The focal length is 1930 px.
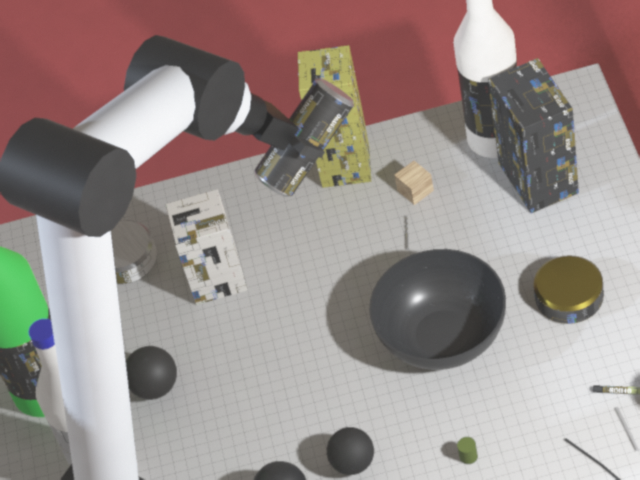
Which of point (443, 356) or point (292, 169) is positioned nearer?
point (292, 169)

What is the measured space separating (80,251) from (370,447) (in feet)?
1.859

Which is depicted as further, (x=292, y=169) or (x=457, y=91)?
(x=457, y=91)

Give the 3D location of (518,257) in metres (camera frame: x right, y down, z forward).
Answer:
(0.251, 0.022, 2.438)

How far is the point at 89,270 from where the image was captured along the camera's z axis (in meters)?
1.840

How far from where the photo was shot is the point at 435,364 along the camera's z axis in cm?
229.0

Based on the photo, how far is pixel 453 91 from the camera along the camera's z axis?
3.452 meters

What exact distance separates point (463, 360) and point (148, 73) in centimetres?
55.3

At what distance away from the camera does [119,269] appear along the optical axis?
248.1 cm

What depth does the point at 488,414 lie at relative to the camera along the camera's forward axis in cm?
230.4

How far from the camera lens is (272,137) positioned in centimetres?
212.1

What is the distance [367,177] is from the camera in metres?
2.540

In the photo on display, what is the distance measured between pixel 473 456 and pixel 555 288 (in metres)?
0.244

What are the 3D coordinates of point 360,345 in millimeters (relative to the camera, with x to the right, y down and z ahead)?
(50, 131, 2392)

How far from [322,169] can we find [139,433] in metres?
0.430

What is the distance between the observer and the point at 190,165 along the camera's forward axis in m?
3.440

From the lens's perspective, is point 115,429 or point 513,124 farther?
point 513,124
